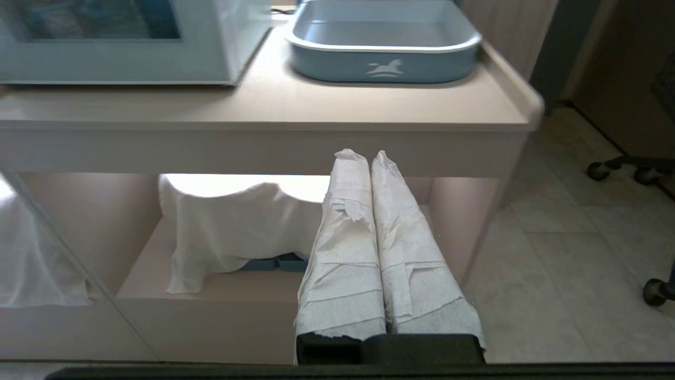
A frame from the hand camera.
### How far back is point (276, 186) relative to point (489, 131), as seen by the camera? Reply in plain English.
The gap is 25.6cm.

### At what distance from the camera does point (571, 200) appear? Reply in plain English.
It's about 163.1cm away.

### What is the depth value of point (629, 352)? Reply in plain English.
It's about 116.0cm away.

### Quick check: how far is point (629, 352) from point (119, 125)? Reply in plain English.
Roughly 160.2cm in a straight line.

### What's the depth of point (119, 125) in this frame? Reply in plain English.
Depth: 49.7cm.

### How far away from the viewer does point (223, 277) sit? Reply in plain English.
The depth is 87.0cm.

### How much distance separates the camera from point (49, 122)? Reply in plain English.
Approximately 49.7cm.

